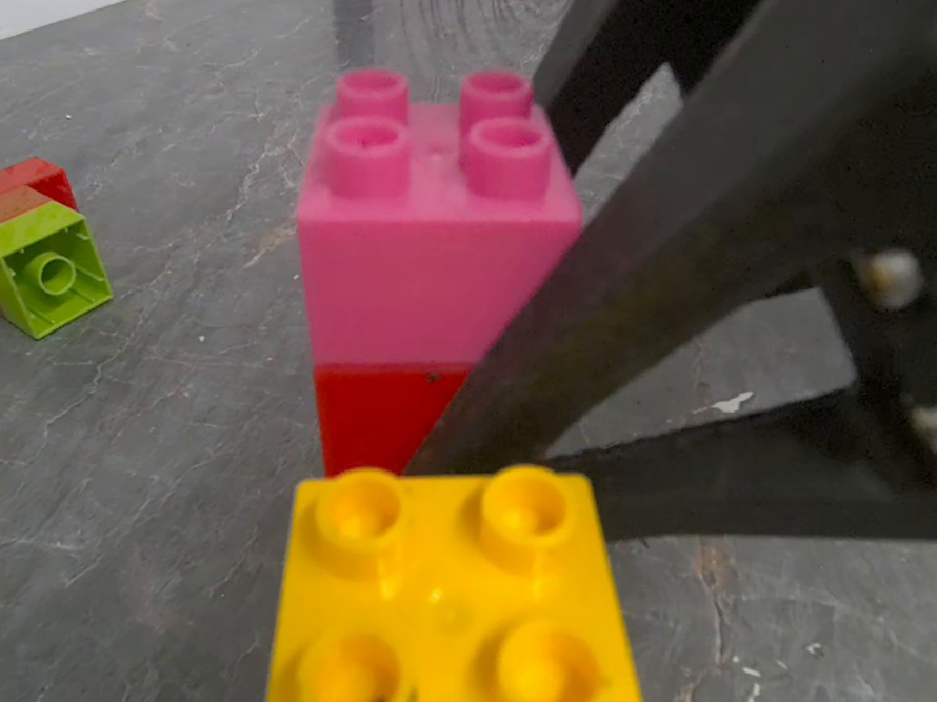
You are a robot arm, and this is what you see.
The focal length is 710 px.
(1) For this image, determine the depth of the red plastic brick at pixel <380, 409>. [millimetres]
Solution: It's 93 mm away.
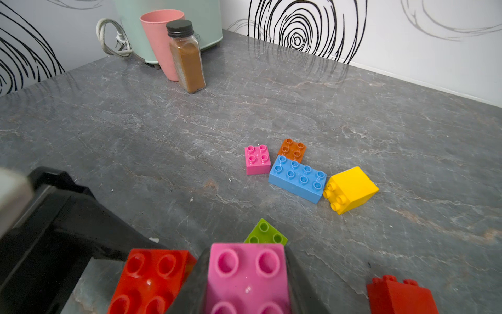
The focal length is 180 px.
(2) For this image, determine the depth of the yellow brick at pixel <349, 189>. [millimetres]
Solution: It's 189 mm away.
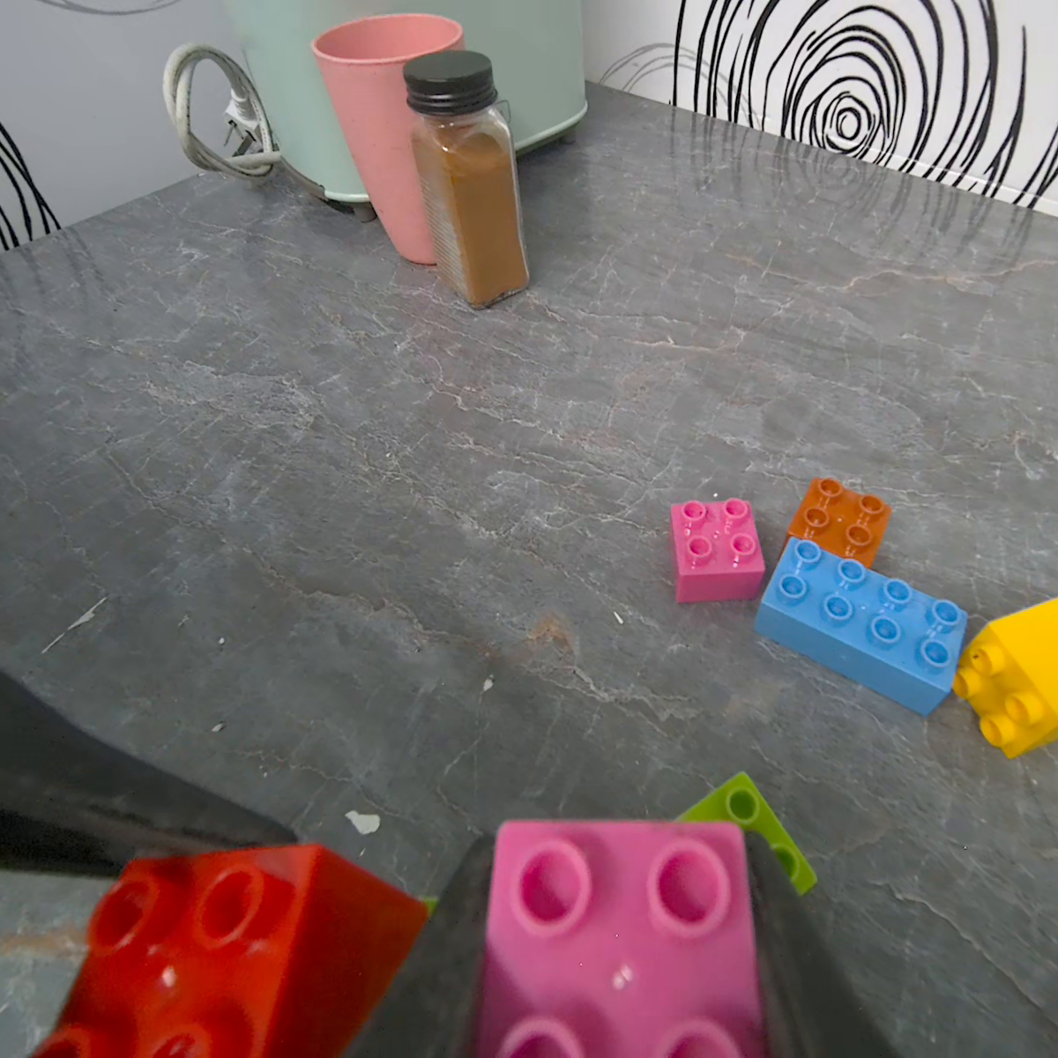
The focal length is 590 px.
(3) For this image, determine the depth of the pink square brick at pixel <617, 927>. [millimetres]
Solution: It's 68 mm away.
